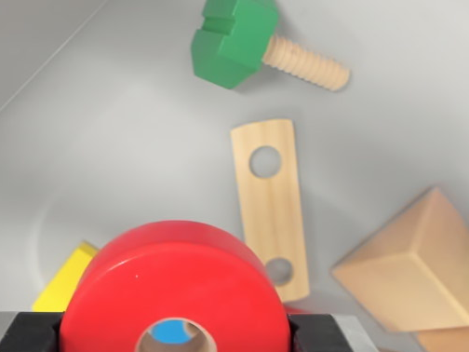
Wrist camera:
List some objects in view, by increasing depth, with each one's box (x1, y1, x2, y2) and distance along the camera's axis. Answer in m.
1. wooden strip with holes: [231, 119, 309, 302]; 0.201 m
2. yellow wooden block: [33, 242, 98, 312]; 0.206 m

